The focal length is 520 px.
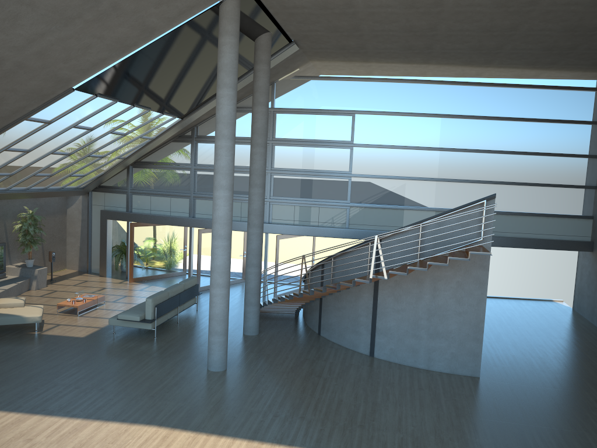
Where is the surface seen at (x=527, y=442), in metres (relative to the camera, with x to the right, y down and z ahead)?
(3.43, 3.27, 7.75)

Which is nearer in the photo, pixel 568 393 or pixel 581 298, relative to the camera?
pixel 568 393

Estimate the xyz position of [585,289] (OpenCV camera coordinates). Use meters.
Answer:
(8.61, 1.97, 15.54)

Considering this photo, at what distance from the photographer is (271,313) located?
14.1m

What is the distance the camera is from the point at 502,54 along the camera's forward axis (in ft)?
43.4

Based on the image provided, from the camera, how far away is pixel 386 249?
35.3 ft

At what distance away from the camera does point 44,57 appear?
8.42 meters

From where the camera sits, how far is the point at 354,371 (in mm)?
10231

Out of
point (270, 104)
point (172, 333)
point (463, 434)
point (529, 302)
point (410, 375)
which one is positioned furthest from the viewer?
point (529, 302)

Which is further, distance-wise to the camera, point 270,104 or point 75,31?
point 270,104

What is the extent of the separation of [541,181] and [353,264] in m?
7.42

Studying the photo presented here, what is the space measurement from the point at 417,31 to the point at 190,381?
8775 mm

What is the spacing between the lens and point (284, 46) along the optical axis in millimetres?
12838

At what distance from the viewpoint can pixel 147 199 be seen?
671 inches

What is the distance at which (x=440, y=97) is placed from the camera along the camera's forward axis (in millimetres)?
15117

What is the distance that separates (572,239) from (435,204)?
4.20 metres

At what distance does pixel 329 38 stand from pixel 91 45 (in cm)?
589

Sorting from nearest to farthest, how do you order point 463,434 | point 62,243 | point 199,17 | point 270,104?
1. point 463,434
2. point 199,17
3. point 270,104
4. point 62,243

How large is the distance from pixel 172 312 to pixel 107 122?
4815 millimetres

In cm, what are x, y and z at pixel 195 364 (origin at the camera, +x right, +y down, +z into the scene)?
(-204, 276, 1019)

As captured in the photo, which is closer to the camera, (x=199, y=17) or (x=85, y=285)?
(x=199, y=17)

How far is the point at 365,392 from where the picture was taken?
30.4 ft

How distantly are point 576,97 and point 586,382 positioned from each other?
8.63m
